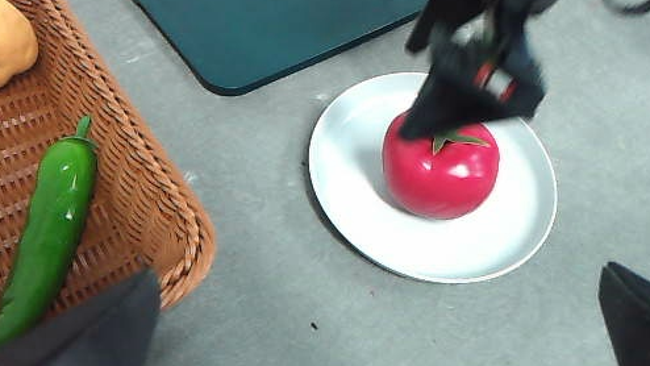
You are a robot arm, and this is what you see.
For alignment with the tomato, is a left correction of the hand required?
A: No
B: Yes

A

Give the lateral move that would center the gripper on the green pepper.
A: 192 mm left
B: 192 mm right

A

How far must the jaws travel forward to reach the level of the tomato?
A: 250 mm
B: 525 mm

A

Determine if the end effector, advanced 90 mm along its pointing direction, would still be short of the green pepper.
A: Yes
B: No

A

